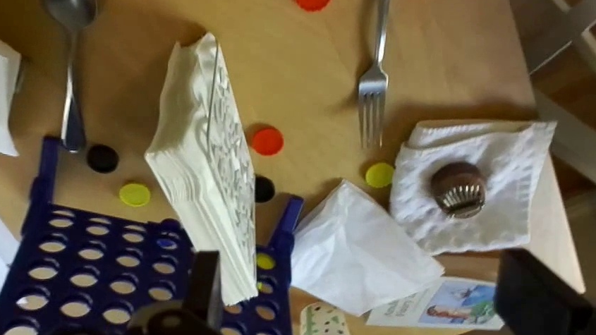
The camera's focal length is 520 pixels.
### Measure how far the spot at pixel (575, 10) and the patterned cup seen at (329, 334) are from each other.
0.453 m

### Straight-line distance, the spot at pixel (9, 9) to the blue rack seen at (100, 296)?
0.255 m

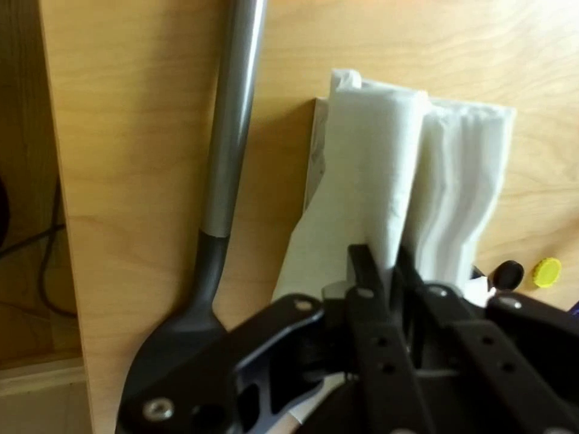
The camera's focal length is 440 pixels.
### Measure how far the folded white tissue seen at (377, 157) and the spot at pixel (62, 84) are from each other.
0.178 m

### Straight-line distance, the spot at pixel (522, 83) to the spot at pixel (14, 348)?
1.134 m

